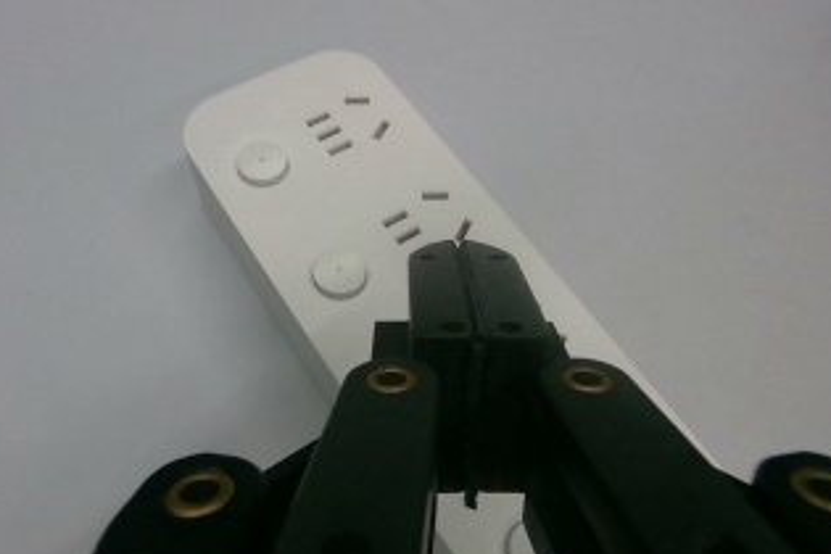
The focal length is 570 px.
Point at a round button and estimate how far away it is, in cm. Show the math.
Pixel: (262, 159)
Edge pixels: (238, 164), (288, 164)
Apparent size = 288 − 238 = 50 px
Real size ≈ 1.4 cm
Depth = focal length × real size / apparent size = 570 × 1.4 / 50 = 16.0 cm
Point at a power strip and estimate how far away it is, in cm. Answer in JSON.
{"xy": [336, 185], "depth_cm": 16.8}
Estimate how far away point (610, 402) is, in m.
0.07
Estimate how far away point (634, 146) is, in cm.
22.4
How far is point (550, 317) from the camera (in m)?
0.15
